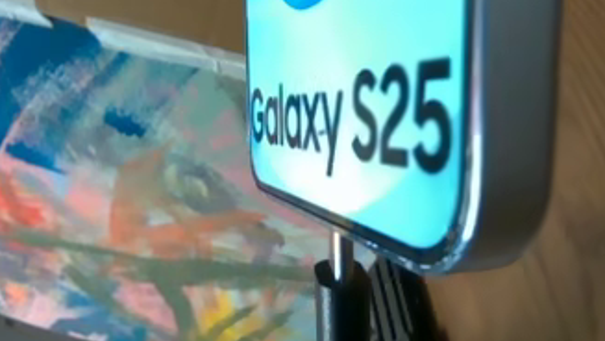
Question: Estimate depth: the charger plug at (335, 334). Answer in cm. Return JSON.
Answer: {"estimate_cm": 8}

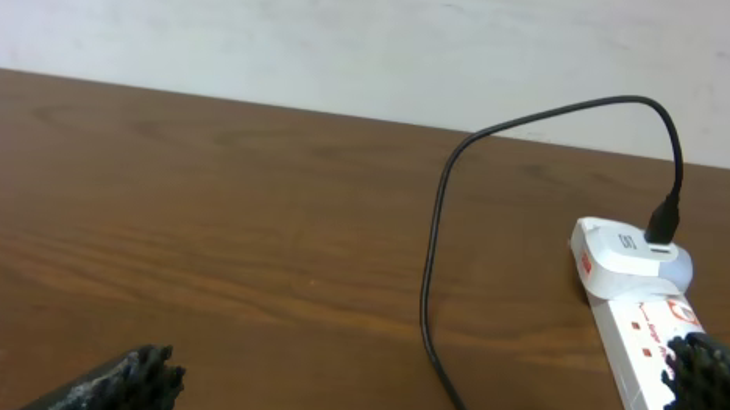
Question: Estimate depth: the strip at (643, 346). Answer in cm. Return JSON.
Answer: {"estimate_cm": 29}

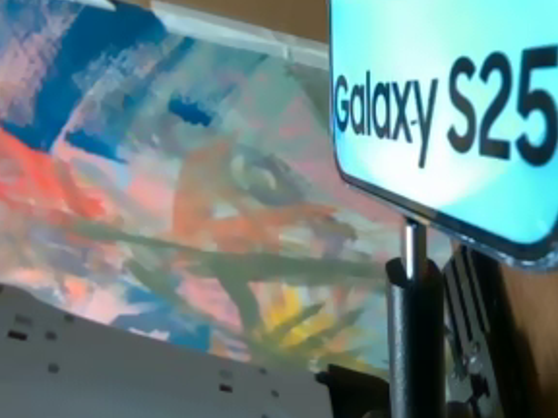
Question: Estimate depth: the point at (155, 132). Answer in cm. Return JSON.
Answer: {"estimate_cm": 94}

